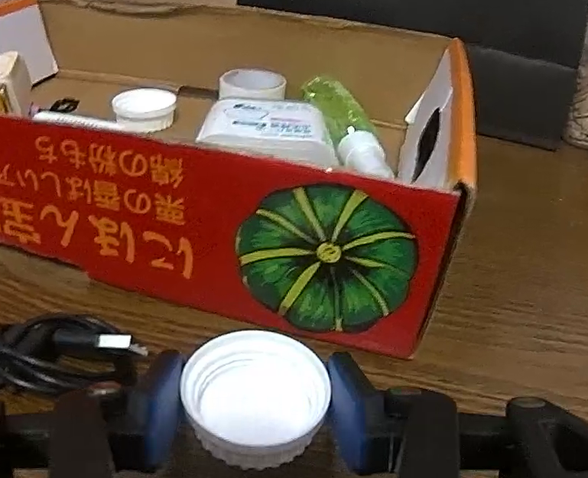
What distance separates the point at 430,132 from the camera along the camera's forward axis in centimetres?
28.6

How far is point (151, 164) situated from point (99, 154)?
0.021 metres

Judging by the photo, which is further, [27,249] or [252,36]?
[252,36]

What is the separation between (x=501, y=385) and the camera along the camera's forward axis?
0.197 meters

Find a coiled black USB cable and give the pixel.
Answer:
(56, 356)

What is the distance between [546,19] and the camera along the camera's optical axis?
0.353 meters

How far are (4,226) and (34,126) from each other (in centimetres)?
5.8

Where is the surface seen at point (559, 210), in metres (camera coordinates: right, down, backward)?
(0.162, -0.017, -0.319)

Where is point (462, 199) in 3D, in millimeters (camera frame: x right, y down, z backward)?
(52, -12, -168)

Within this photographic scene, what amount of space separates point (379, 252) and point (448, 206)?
1.09 inches

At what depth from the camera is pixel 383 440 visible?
9.7cm

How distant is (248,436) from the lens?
0.403 ft

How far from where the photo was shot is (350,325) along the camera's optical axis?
0.654 ft

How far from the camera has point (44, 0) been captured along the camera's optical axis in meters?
0.402

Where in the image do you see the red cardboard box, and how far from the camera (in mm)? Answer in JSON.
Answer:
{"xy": [133, 206], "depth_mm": 195}

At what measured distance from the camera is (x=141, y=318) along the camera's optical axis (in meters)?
0.210

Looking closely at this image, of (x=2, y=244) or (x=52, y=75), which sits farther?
(x=52, y=75)

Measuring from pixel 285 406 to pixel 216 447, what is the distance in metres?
0.019

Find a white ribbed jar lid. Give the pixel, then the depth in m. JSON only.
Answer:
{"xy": [253, 401], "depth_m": 0.133}
